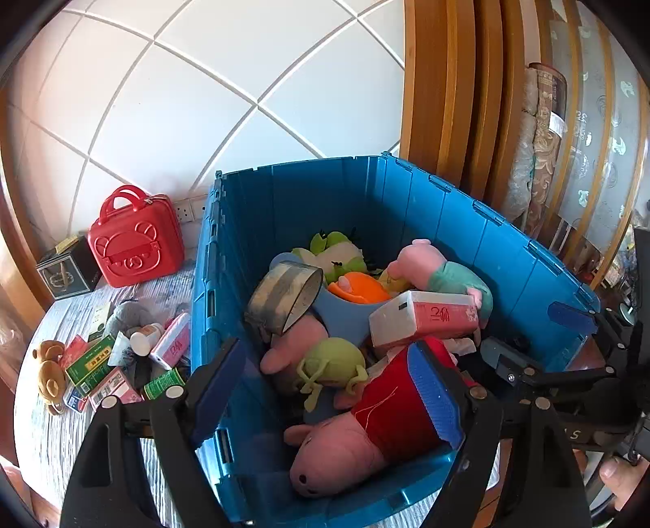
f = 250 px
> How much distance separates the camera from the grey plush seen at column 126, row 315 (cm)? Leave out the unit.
44.7
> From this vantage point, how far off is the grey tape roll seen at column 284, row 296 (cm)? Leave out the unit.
26.0
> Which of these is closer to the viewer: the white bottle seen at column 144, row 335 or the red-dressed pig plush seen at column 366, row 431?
red-dressed pig plush
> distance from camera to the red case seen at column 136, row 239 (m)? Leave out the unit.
0.550
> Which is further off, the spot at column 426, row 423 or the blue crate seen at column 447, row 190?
blue crate seen at column 447, row 190
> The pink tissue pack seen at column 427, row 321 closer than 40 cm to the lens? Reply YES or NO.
YES
